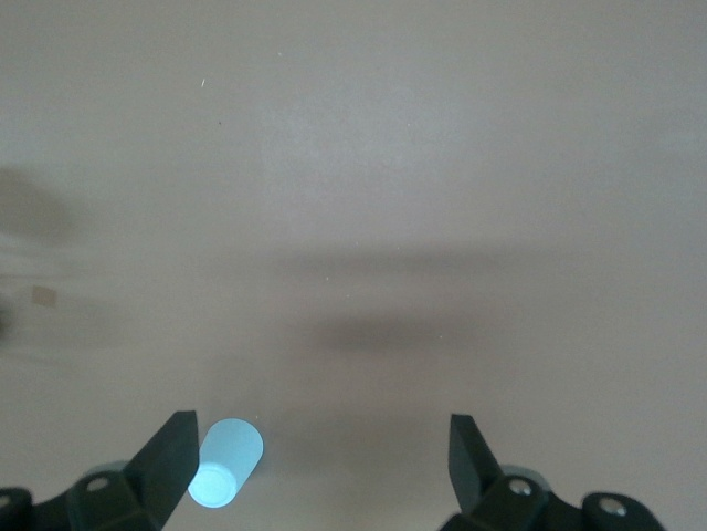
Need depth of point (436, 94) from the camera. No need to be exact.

About 0.47 m.

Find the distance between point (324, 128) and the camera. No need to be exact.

About 0.48 m.

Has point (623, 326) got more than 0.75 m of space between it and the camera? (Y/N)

N.

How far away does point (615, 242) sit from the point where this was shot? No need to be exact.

About 0.49 m.

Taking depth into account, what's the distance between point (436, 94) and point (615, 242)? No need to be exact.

About 0.27 m.

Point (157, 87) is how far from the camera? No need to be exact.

About 0.48 m.

